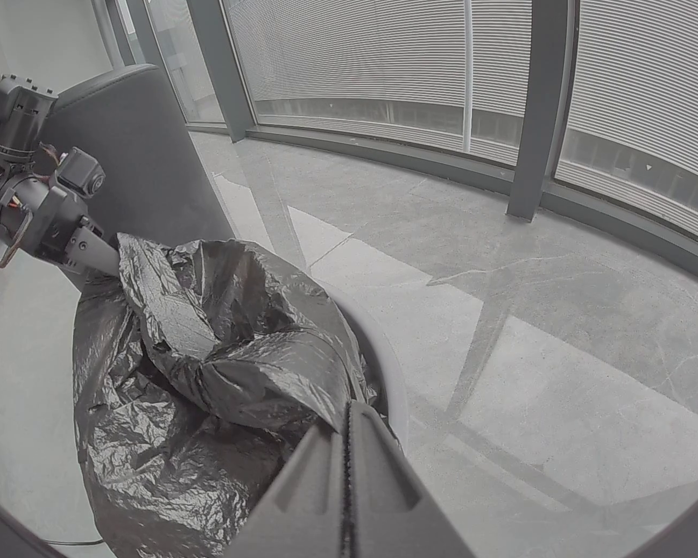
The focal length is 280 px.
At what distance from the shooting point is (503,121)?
0.541m

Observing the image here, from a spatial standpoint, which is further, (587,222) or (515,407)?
(587,222)

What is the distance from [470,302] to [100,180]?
48.1cm

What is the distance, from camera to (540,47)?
1.004 feet

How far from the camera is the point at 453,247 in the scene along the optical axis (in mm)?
505

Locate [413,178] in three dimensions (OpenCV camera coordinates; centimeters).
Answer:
(17.2, -26.7, 70.5)

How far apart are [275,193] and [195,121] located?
5.145 feet

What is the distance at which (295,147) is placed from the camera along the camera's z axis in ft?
3.346

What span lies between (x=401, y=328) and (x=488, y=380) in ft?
0.465

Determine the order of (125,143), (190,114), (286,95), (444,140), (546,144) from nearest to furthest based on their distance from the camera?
(125,143), (546,144), (444,140), (286,95), (190,114)

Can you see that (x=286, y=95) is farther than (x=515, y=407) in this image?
Yes

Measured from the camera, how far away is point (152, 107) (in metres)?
0.274

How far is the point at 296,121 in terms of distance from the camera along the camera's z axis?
3.353 feet

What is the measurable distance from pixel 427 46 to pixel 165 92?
1.928ft

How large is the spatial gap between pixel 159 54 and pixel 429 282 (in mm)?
2301

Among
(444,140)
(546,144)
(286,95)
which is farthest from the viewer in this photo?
(286,95)

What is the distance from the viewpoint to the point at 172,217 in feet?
1.150

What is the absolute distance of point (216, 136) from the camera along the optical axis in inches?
55.74

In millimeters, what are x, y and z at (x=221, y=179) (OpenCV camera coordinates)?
(-467, -362, 928)

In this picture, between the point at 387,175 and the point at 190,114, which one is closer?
the point at 387,175

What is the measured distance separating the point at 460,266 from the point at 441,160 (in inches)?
13.93

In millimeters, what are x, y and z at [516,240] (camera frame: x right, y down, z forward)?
(326, -70, 490)

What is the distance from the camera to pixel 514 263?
0.454m
